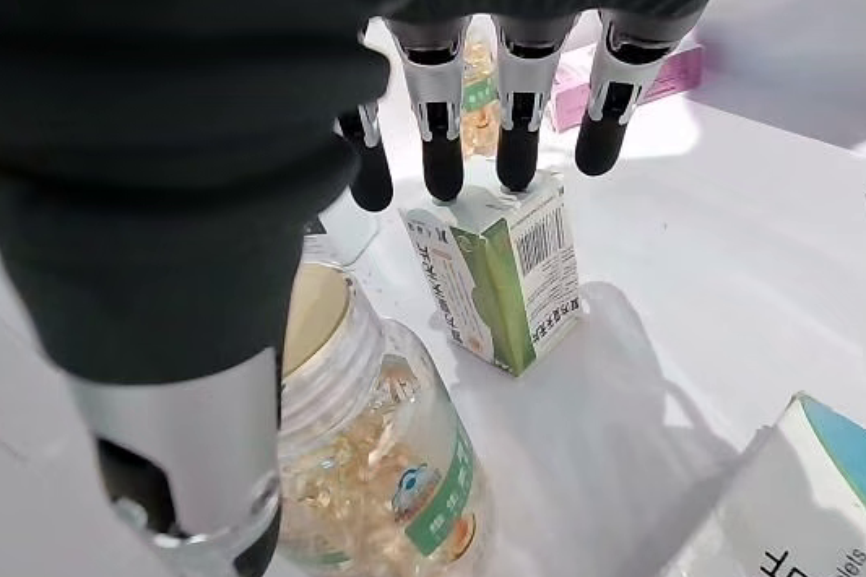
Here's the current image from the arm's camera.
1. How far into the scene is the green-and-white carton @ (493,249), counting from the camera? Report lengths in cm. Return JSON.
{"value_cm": 15.6}
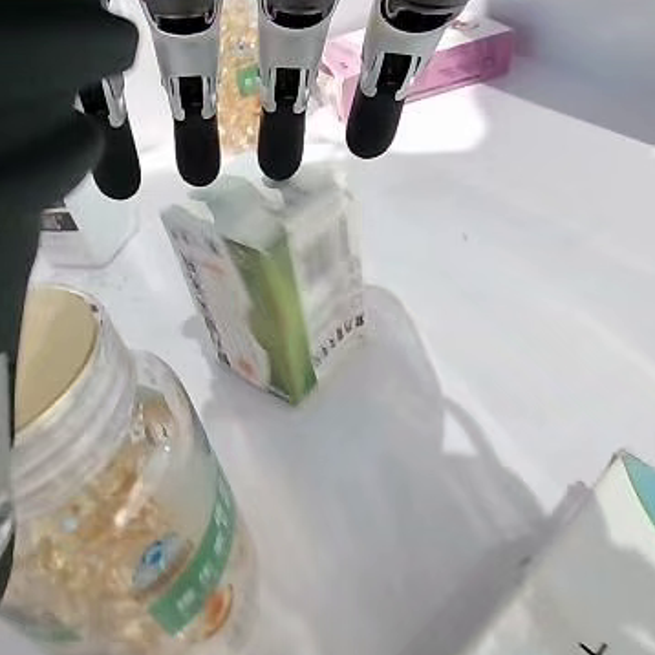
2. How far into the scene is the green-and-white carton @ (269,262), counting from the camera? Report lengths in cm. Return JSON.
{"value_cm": 15.4}
